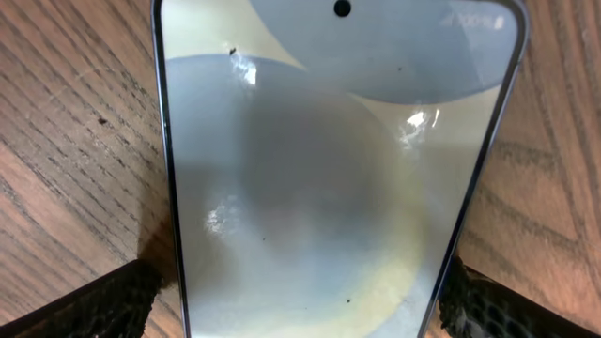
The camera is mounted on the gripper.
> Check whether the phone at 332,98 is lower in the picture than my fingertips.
no
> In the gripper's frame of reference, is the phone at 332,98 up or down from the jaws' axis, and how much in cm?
up: 5.5 cm
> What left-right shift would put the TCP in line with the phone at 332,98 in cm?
right: 0.9 cm
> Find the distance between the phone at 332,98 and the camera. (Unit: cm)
about 7.4 cm
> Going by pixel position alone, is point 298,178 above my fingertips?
yes
